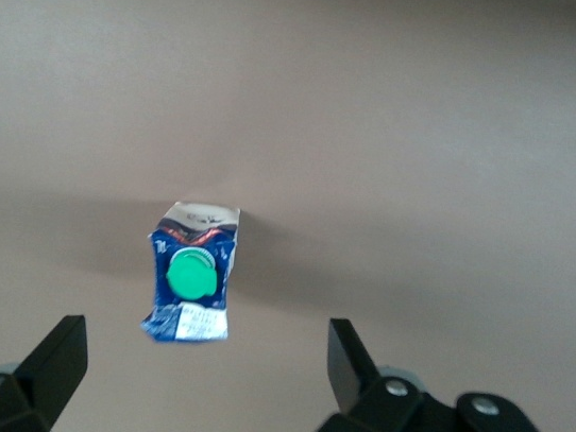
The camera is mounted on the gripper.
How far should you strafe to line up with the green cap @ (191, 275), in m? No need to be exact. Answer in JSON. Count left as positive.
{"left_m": 0.02}
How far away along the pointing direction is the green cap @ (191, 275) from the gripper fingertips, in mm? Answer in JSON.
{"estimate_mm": 135}
